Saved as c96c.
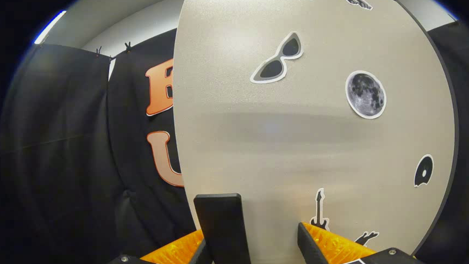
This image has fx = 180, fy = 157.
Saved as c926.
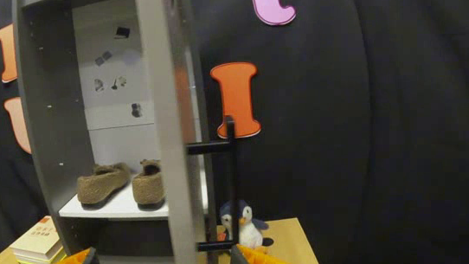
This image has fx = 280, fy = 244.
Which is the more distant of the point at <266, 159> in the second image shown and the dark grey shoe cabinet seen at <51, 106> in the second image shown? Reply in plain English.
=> The point at <266, 159> in the second image shown is further.
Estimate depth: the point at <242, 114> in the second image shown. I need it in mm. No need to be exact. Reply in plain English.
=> It's 938 mm away.
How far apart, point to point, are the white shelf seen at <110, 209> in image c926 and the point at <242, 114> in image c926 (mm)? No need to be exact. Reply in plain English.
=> That's roughly 548 mm.
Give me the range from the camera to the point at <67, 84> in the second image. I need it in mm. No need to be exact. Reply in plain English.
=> It's roughly 648 mm from the lens.
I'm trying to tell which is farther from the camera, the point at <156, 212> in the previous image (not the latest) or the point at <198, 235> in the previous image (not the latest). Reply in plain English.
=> The point at <156, 212> in the previous image (not the latest) lies farther out.
